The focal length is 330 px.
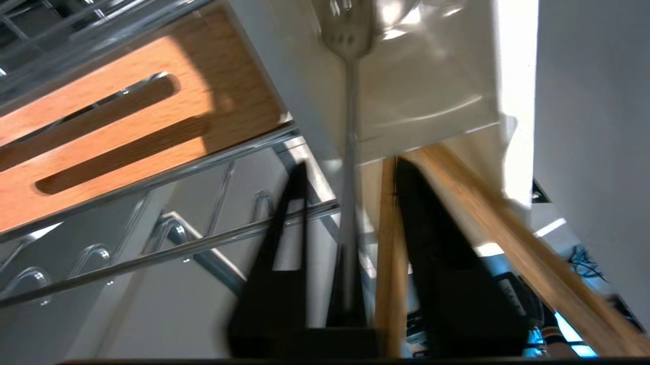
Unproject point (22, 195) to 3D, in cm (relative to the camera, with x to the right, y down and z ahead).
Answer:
(-15.4, 0.4, 16.7)

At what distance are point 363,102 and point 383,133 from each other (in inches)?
0.63

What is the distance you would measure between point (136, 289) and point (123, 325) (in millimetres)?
39

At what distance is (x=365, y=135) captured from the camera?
5.06 inches

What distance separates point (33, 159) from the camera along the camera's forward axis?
6.06 inches

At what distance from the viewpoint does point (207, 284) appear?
1.415 ft

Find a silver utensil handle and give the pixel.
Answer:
(348,152)

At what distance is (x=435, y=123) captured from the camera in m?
0.13

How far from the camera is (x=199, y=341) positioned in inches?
15.19

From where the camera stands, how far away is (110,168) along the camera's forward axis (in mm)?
157

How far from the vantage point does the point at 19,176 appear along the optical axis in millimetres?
160

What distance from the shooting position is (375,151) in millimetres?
128

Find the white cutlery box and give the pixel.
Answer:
(431,76)

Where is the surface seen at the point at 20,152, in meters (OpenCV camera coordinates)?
(-0.143, -0.017, 0.155)

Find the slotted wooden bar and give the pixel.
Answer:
(117, 117)
